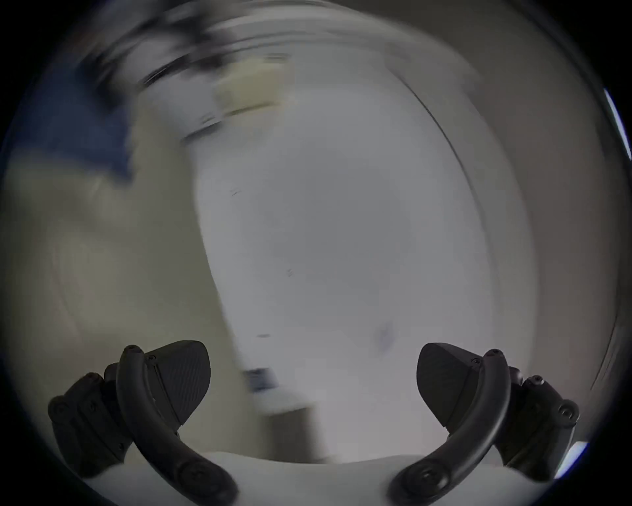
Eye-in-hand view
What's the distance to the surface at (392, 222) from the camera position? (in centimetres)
133.7 centimetres
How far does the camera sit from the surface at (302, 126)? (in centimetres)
126.7 centimetres
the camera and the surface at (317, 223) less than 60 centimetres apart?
no
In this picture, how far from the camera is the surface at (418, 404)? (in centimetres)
125.9 centimetres
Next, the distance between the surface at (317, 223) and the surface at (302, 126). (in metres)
0.819 metres
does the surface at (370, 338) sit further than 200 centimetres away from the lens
no
